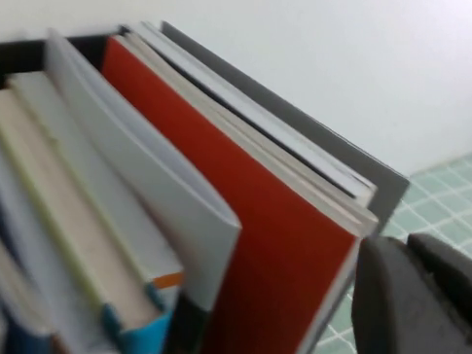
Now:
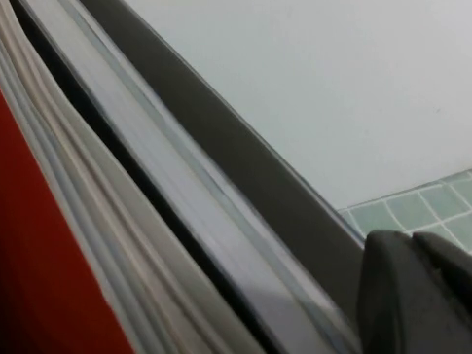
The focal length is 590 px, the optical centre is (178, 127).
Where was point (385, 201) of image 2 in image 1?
hidden
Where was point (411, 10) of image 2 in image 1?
[363, 35]
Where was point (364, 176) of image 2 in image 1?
hidden
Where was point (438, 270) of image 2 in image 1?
on the gripper
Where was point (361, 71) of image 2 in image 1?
[333, 82]
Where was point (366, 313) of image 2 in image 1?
on the gripper
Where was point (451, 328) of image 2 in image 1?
on the gripper
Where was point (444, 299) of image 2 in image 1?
on the gripper
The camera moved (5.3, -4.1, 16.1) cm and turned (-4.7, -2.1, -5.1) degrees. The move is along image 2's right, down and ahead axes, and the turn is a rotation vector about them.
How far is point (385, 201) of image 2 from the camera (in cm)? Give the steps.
Same point in image 1: hidden, so can't triangulate
Estimated depth ≈ 69.5 cm
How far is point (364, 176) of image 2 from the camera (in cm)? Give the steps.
Same point in image 1: hidden, so can't triangulate
Estimated depth ≈ 59.4 cm
